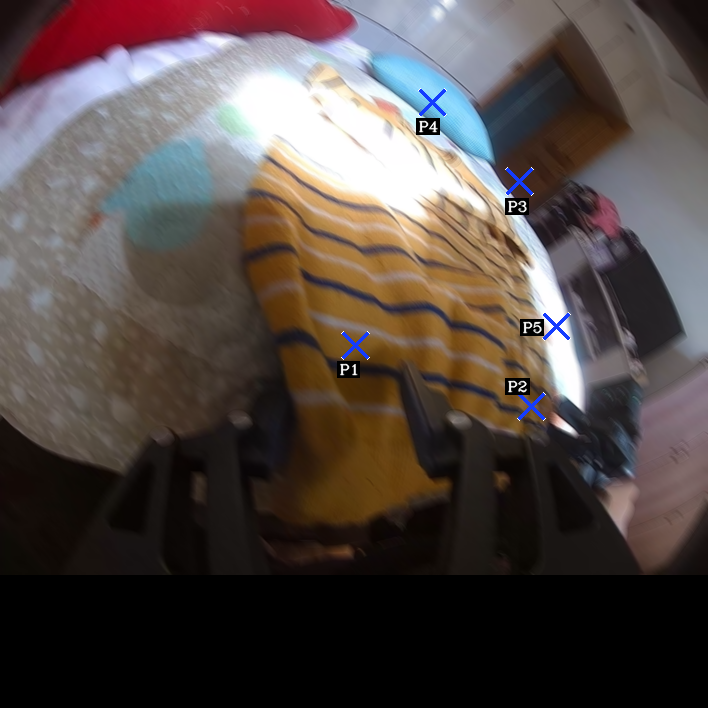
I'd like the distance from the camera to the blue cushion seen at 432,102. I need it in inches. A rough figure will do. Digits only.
21

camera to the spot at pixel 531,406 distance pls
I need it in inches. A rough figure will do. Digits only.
8

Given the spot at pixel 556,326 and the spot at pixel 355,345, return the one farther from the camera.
spot at pixel 556,326

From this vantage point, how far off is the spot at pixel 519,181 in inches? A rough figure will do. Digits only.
93

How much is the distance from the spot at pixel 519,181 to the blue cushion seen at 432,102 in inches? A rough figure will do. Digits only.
101

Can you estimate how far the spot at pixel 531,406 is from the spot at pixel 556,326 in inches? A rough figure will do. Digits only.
12

